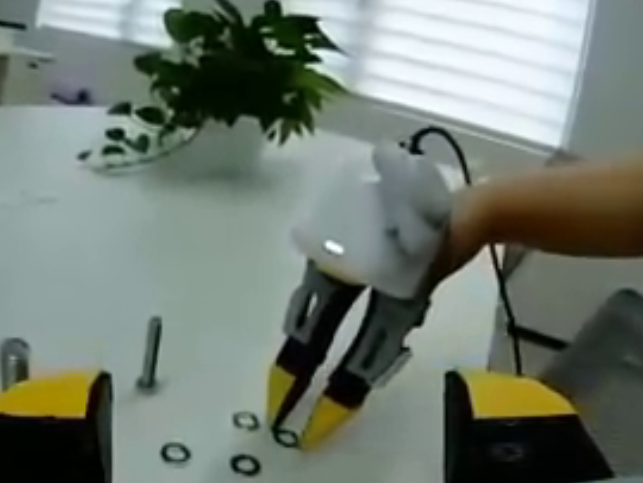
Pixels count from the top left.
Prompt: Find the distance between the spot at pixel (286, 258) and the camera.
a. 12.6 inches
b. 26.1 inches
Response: b

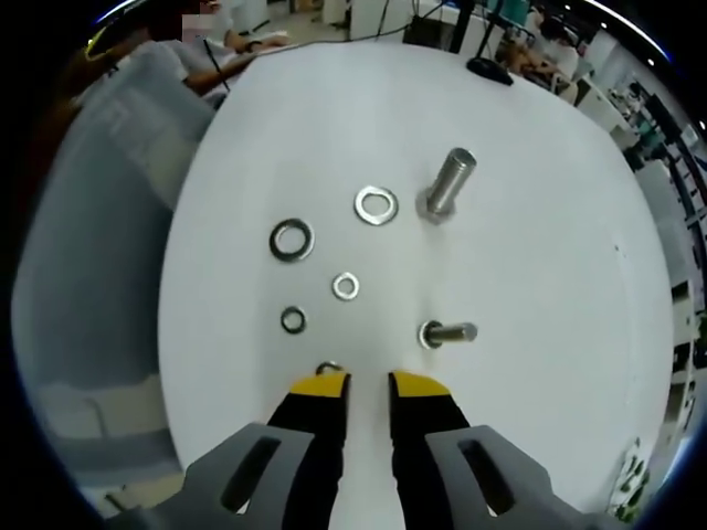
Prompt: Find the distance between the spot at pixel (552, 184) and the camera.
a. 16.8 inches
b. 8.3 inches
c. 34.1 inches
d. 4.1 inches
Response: b

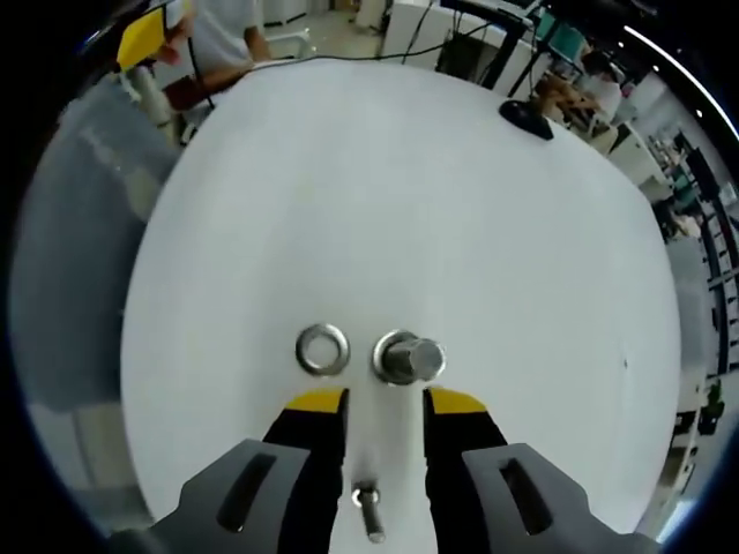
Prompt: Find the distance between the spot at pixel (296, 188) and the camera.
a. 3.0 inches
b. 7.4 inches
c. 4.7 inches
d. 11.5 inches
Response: b

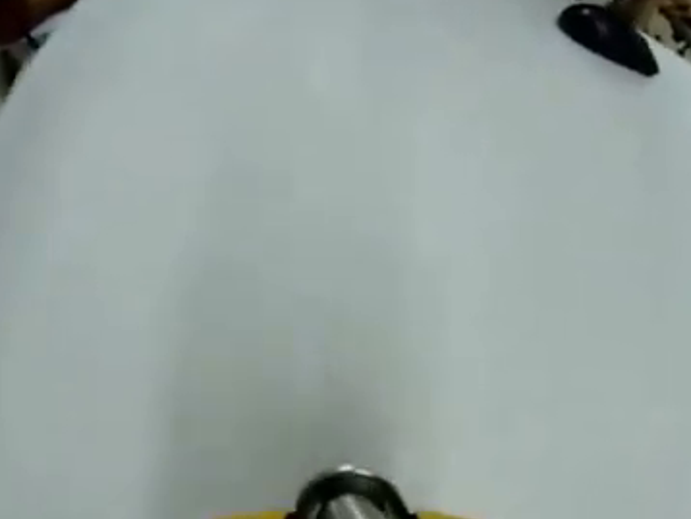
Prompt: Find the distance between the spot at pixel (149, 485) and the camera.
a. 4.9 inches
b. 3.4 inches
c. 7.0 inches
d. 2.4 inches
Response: a

